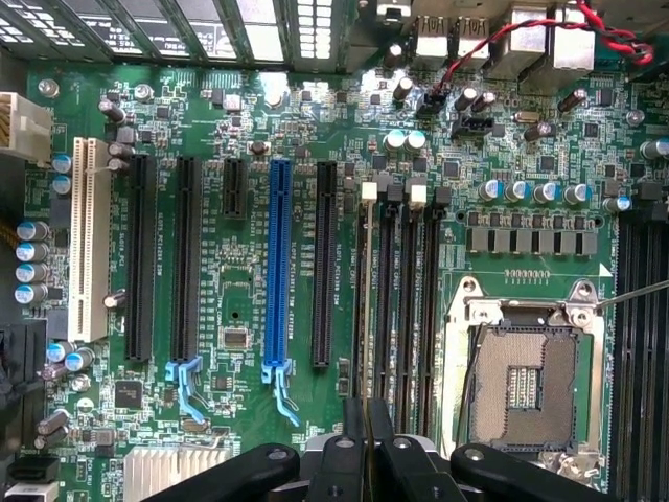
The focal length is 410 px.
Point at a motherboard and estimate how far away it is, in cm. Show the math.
Location: (266, 248)
Edge pixels: (25, 281), (615, 290)
Size in the image = √((615 − 25)² + (290 − 281)²) = 590 px
Physical size ≈ 27.1 cm
Distance = focal length × physical size / size in the image = 410 × 27.1 / 590 = 18.8 cm
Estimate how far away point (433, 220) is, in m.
0.187
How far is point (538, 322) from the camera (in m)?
0.194
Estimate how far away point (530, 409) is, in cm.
19.4
